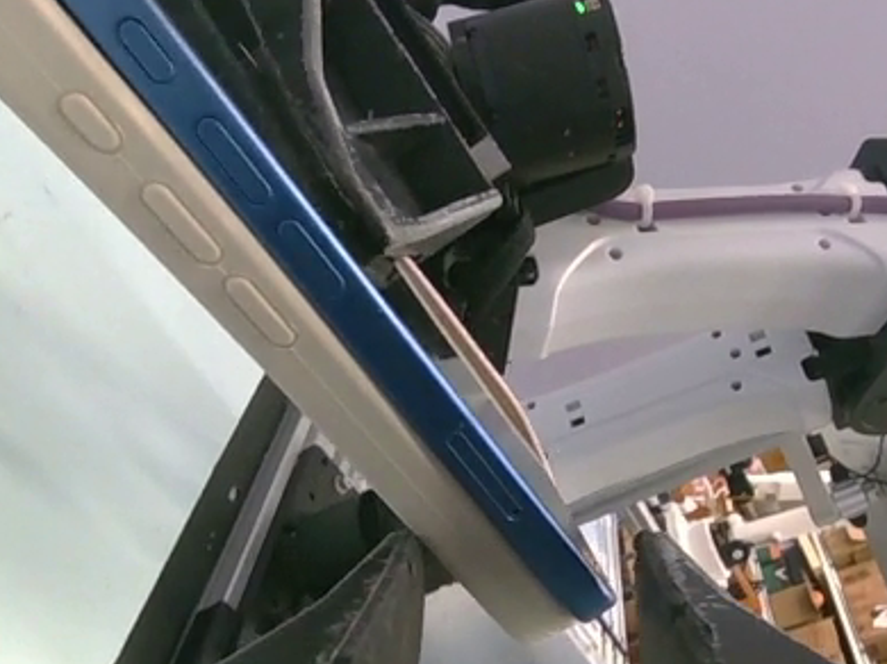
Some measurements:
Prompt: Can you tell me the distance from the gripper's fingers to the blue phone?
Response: About 0.079 metres from the blue phone.

